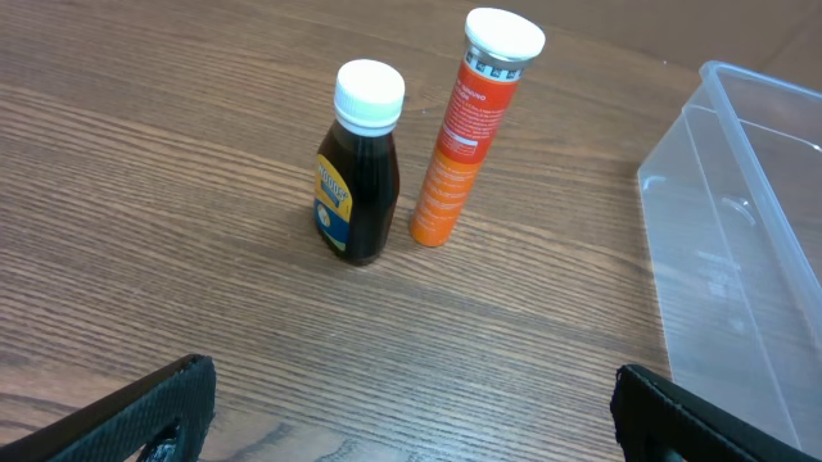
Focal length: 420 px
Q1. I need the width of the dark bottle. Measure in m.
A1. 0.039 m

Q2. What's the minimum gripper opening that fits around the white cap at (369, 94) in m?
A2. 0.028 m

Q3. Ranking the dark bottle and the white cap at (369, 94) by distance from the camera, which comes out farther?
A3. the dark bottle

Q4. I want to know how far the container at (732, 167) is from the camera. Measure in m.
A4. 0.238 m

